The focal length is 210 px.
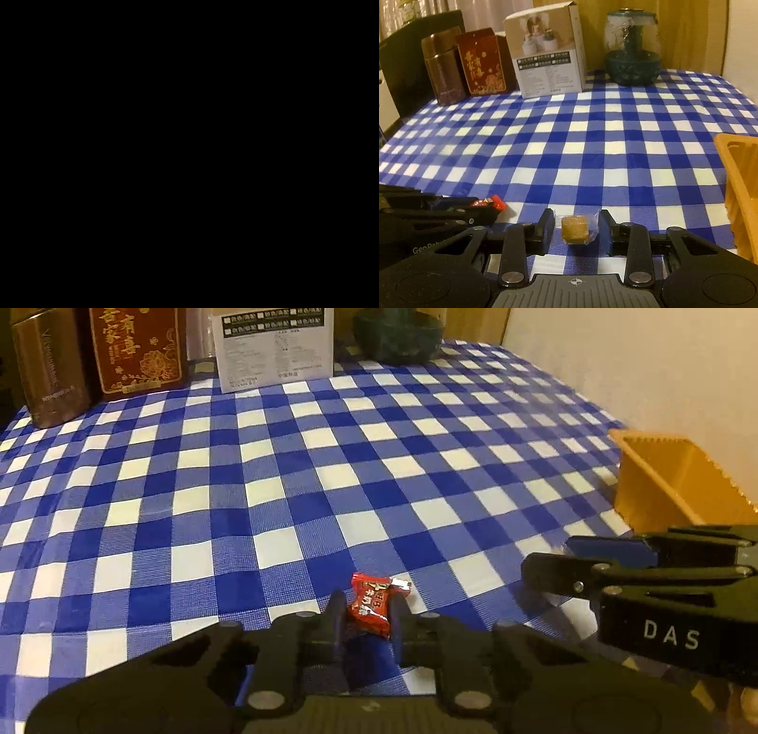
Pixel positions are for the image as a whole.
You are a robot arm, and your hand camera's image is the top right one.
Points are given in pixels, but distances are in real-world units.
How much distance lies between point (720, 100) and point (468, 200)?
18.46 inches

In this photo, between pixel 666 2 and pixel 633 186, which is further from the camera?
pixel 666 2

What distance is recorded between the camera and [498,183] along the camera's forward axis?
25.5cm

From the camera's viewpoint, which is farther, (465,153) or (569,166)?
(465,153)

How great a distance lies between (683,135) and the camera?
0.280 metres

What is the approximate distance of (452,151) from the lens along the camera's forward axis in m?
0.327

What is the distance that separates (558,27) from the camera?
0.349 metres

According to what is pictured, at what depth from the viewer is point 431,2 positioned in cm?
101.3

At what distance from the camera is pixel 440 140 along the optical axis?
1.185 feet

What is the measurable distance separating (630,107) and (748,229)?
291mm

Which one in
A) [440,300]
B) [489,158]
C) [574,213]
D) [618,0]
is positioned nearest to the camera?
[440,300]

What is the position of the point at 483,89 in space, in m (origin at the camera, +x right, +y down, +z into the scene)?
(-0.206, -0.156, 0.483)

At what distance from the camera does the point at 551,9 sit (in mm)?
328

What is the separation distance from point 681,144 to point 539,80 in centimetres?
29.7

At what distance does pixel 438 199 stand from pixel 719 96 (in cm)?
51.6

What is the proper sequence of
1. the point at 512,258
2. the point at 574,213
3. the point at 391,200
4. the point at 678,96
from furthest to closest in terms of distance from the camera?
1. the point at 678,96
2. the point at 574,213
3. the point at 391,200
4. the point at 512,258

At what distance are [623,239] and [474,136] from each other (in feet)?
1.082

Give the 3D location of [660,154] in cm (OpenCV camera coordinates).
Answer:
(11.5, 0.0, 25.6)

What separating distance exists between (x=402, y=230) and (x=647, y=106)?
375mm

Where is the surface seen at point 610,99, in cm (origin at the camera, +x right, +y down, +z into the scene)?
(7.6, -10.1, 39.0)

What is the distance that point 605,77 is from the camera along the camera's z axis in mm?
481

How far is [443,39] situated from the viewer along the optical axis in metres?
0.409

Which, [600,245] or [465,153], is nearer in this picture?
[600,245]
